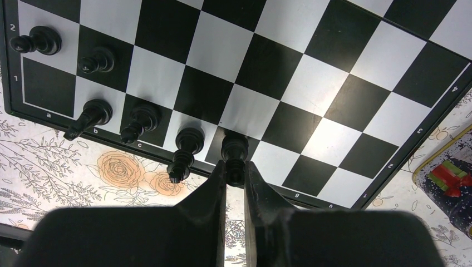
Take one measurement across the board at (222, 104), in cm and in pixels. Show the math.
Real size ≈ 29.6 cm
Edges: (5, 104), (453, 104)
Size in pixels = 453 − 5 = 448 px
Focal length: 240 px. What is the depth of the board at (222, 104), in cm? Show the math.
Distance = focal length × real size / size in pixels = 240 × 29.6 / 448 = 15.9 cm
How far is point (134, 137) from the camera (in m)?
0.135
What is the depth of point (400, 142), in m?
0.169
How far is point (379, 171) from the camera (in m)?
0.181
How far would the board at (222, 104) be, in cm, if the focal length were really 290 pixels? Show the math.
Distance = focal length × real size / size in pixels = 290 × 29.6 / 448 = 19.2 cm
